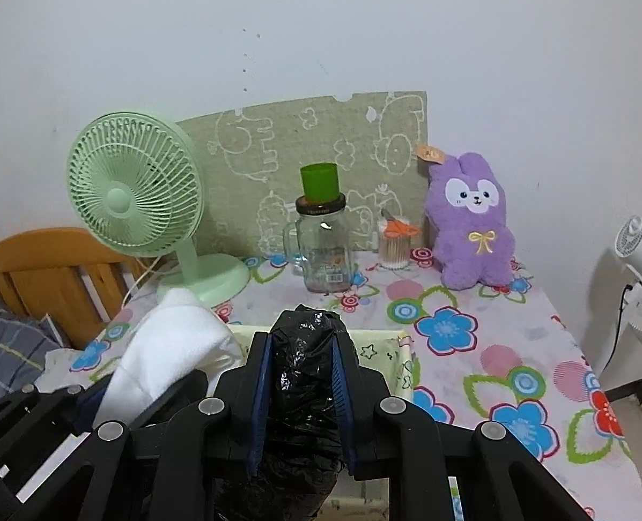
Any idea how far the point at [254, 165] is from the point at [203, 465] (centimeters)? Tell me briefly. The estimated distance from the point at [203, 465] to the point at [254, 165] is 55.7 cm.
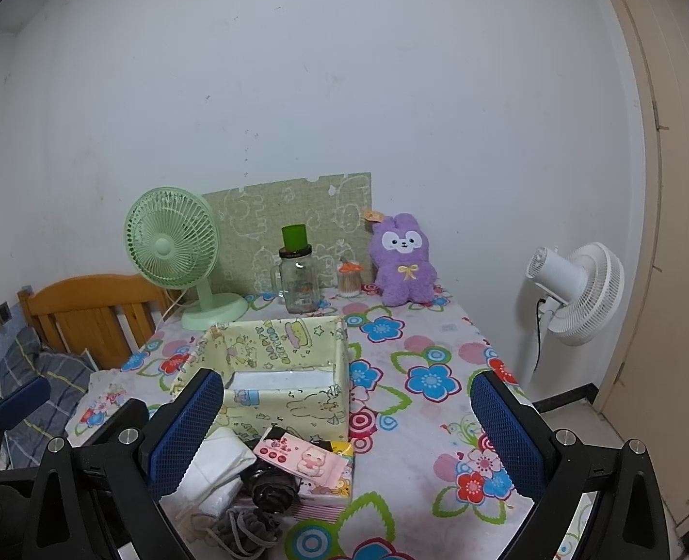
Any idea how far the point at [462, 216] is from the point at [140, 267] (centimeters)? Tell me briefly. The estimated distance from the point at [140, 267] to the point at [462, 216] is 77.5 cm.
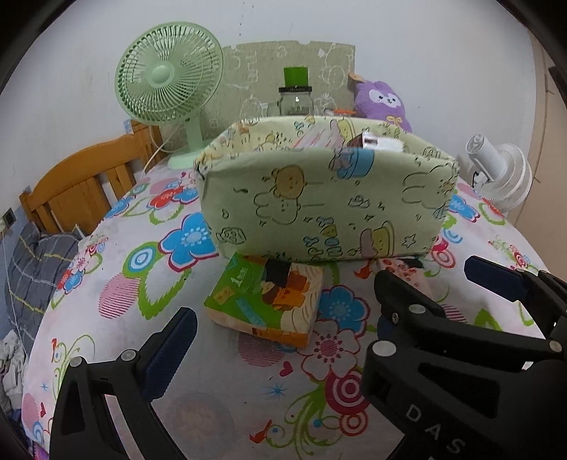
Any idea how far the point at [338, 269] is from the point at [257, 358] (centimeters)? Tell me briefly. The estimated distance from the point at [257, 358] to the point at [338, 269] is 9.7 cm.
